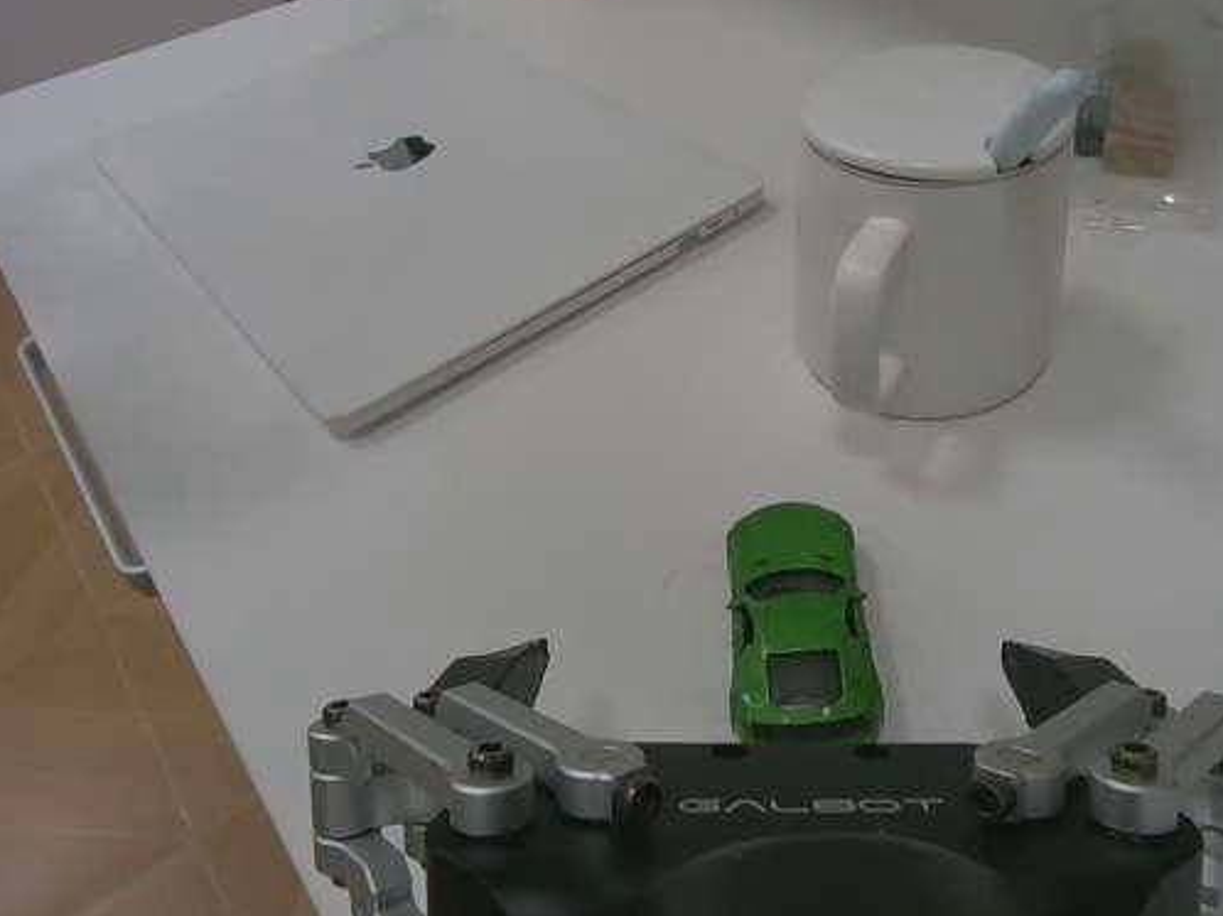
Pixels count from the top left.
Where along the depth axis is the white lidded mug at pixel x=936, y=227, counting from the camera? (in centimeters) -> 27.5 cm
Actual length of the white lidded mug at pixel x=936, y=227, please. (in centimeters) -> 12.3 cm
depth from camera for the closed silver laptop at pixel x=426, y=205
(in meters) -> 0.432 m
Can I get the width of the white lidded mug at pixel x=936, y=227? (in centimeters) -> 8.5 cm
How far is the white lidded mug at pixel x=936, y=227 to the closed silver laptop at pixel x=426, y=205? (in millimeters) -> 255 mm
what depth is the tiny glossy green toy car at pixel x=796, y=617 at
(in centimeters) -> 24.8 cm
